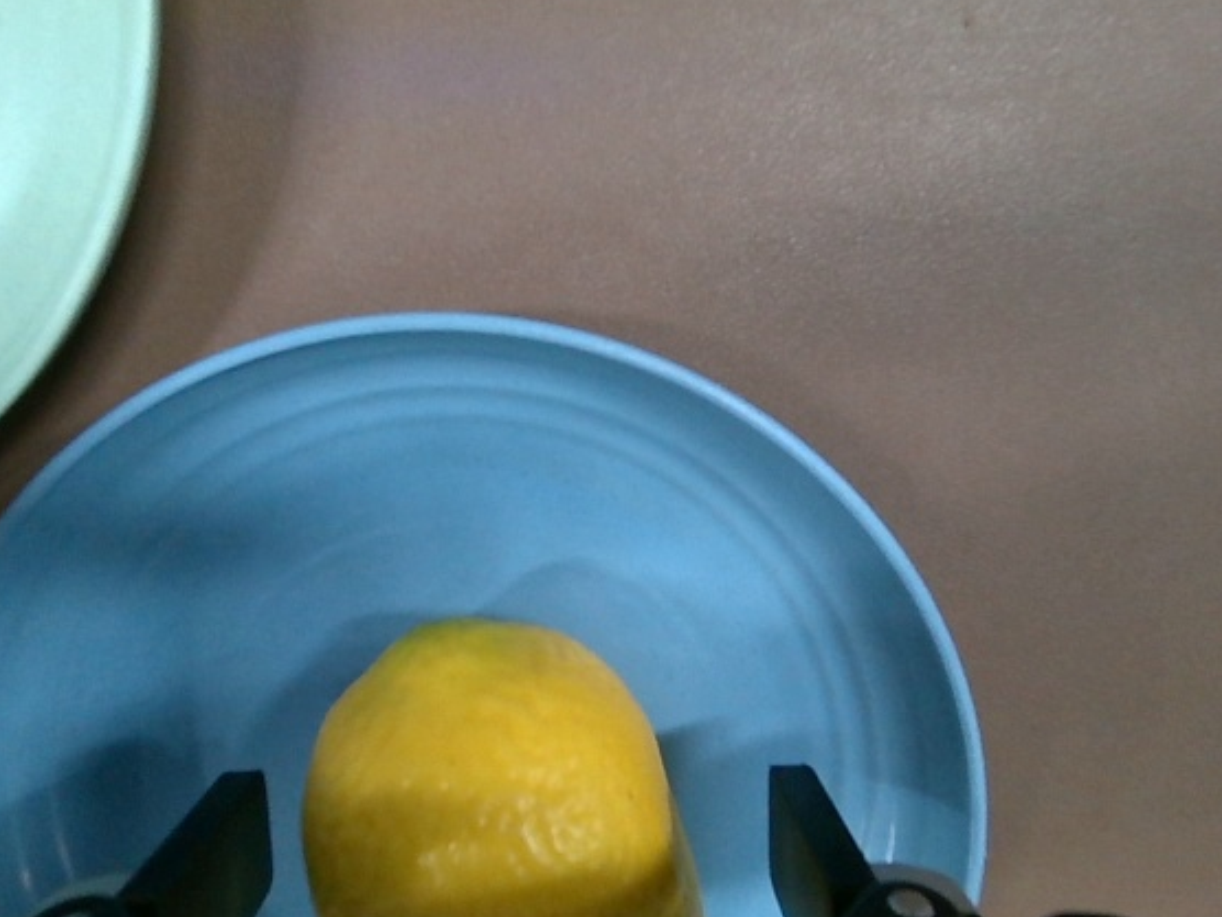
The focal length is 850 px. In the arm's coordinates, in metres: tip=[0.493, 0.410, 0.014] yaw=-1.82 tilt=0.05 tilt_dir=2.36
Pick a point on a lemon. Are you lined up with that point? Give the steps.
Lemon: at (495, 845)
Where the gripper would land: (521, 779)
Gap right in the image ≈ 0.000 m
Gap up in the image ≈ 0.013 m (measured in the arm's xy plane; from this camera angle, the point appears below the landing spot)
Image right, in the arm's axes = (cos(yaw), sin(yaw)) = (cos(-1.82), sin(-1.82)) = (-0.247, -0.969)
Image up, in the arm's axes = (-sin(yaw), cos(yaw)) = (0.969, -0.247)
Move = gap right × image right + gap up × image up = 0.000 × (-0.247, -0.969) + 0.013 × (0.969, -0.247) = (0.013, -0.003) m
New position = tip + move = (0.493, 0.410) + (0.013, -0.003) = (0.506, 0.407) m
Distance to move = √(0.013² + (-0.003)²) = 0.013 m
Lined up (within 0.02 m)? 0.013 < 0.02, so yes
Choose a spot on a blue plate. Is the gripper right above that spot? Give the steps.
Blue plate: at (335, 487)
Where the gripper would land: (521, 779)
Gap right in the image ≈ -0.032 m
Gap up in the image ≈ 0.058 m
Image right, in the arm's axes = (cos(yaw), sin(yaw)) = (cos(-1.82), sin(-1.82)) = (-0.247, -0.969)
Image up, in the arm's axes = (-sin(yaw), cos(yaw)) = (0.969, -0.247)
Move = gap right × image right + gap up × image up = -0.032 × (-0.247, -0.969) + 0.058 × (0.969, -0.247) = (0.064, 0.017) m
New position = tip + move = (0.493, 0.410) + (0.064, 0.017) = (0.557, 0.427) m
Distance to move = √(0.064² + 0.017²) = 0.066 m
Lined up (within 0.02 m)? 0.066 ≥ 0.02, so no
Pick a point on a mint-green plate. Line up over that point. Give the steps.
Mint-green plate: at (12, 49)
Where the gripper would land: (521, 779)
Gap right in the image ≈ -0.084 m
Gap up in the image ≈ 0.134 m
Image right, in the arm's axes = (cos(yaw), sin(yaw)) = (cos(-1.82), sin(-1.82)) = (-0.247, -0.969)
Image up, in the arm's axes = (-sin(yaw), cos(yaw)) = (0.969, -0.247)
Move = gap right × image right + gap up × image up = -0.084 × (-0.247, -0.969) + 0.134 × (0.969, -0.247) = (0.151, 0.048) m
New position = tip + move = (0.493, 0.410) + (0.151, 0.048) = (0.644, 0.458) m
Distance to move = √(0.151² + 0.048²) = 0.158 m
Lined up already (within 0.02 m)? 0.158 ≥ 0.02, so no
